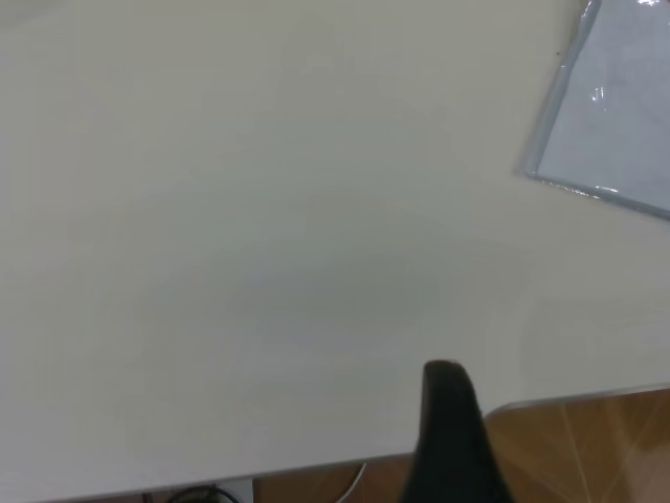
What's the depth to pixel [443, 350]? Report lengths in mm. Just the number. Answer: 484
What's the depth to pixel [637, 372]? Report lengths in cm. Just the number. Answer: 47.3
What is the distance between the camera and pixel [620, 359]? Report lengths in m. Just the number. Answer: 0.477
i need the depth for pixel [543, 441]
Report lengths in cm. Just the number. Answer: 125.6
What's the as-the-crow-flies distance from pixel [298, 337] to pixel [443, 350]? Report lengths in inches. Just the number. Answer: 4.3
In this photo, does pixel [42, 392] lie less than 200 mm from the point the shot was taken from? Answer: No.
